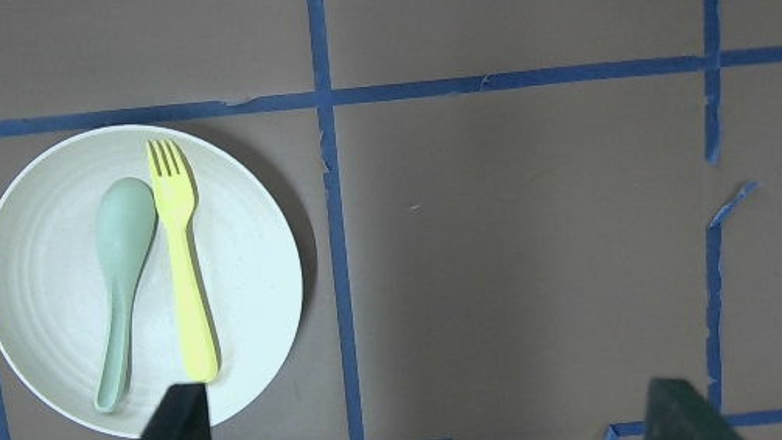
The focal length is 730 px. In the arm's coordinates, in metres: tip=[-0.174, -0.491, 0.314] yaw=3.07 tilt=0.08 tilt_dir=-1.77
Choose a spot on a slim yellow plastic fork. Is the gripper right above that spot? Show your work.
Slim yellow plastic fork: pixel (168, 168)
Where the gripper would land: (398, 225)
Offset right in the picture ≈ -0.141 m
Offset up in the picture ≈ 0.039 m
Picture right, in the arm's axes = (cos(yaw), sin(yaw)) = (cos(3.07), sin(3.07)) = (-0.997, 0.072)
Picture up, in the arm's axes = (-sin(yaw), cos(yaw)) = (-0.072, -0.997)
Move = offset right × picture right + offset up × picture up = -0.141 × (-0.997, 0.072) + 0.039 × (-0.072, -0.997) = (0.138, -0.049) m
New position = tip + move = (-0.174, -0.491) + (0.138, -0.049) = (-0.036, -0.540) m
Length of the move = √(0.138² + (-0.049)²) = 0.146 m
Lined up (within 0.02 m)? 0.146 ≥ 0.02, so no
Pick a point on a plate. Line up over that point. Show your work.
Plate: pixel (41, 272)
Where the gripper would land: (398, 225)
Offset right in the picture ≈ -0.228 m
Offset up in the picture ≈ -0.026 m
Picture right, in the arm's axes = (cos(yaw), sin(yaw)) = (cos(3.07), sin(3.07)) = (-0.997, 0.072)
Picture up, in the arm's axes = (-sin(yaw), cos(yaw)) = (-0.072, -0.997)
Move = offset right × picture right + offset up × picture up = -0.228 × (-0.997, 0.072) + (-0.026) × (-0.072, -0.997) = (0.229, 0.010) m
New position = tip + move = (-0.174, -0.491) + (0.229, 0.010) = (0.055, -0.481) m
Length of the move = √(0.229² + 0.010²) = 0.229 m
Lined up to begin with (within 0.02 m)? 0.229 ≥ 0.02, so no
